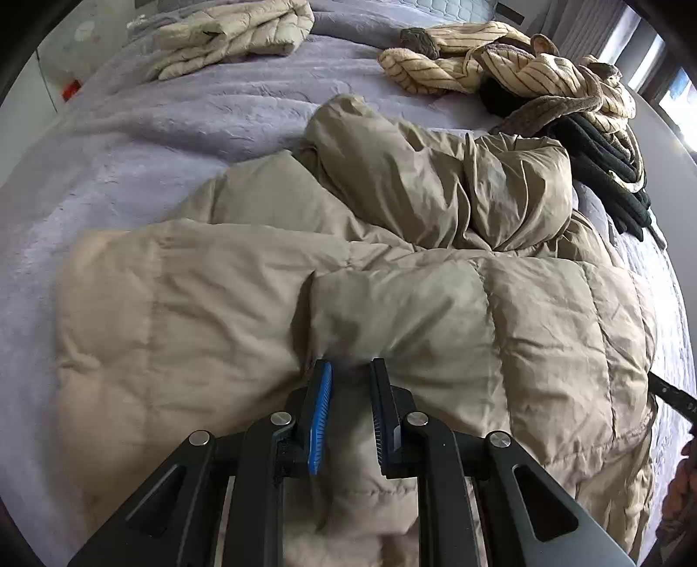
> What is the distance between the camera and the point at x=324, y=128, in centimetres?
Roughly 15.0cm from the viewpoint.
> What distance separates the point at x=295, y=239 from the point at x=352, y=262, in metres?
I get 0.030m.
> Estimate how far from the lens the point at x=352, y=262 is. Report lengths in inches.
5.2in, roughly.
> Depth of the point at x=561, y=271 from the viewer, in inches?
5.4in or so.
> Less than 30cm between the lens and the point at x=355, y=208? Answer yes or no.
yes
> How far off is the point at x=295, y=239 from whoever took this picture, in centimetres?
Somewhere near 12.7cm.
